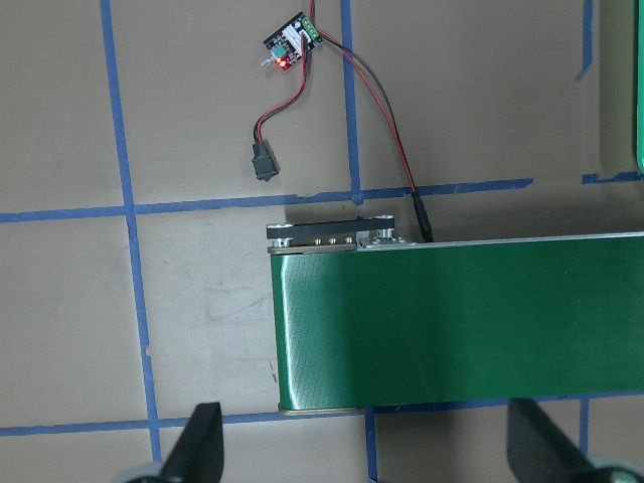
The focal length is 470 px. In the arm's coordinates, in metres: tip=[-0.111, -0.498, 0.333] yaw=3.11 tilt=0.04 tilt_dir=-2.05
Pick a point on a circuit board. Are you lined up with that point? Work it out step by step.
Circuit board: pixel (283, 44)
Spot straight below the gripper: (336, 282)
Error right in the image ≈ -0.046 m
Error up in the image ≈ 0.232 m
Image right, in the arm's axes = (cos(yaw), sin(yaw)) = (cos(3.11), sin(3.11)) = (-1.000, 0.032)
Image up, in the arm's axes = (-sin(yaw), cos(yaw)) = (-0.032, -1.000)
Move = error right × image right + error up × image up = -0.046 × (-1.000, 0.032) + 0.232 × (-0.032, -1.000) = (0.039, -0.233) m
New position = tip + move = (-0.111, -0.498) + (0.039, -0.233) = (-0.072, -0.731) m
Distance to move = √(0.039² + (-0.233)²) = 0.236 m
Lined up (within 0.02 m)? 0.236 ≥ 0.02, so no
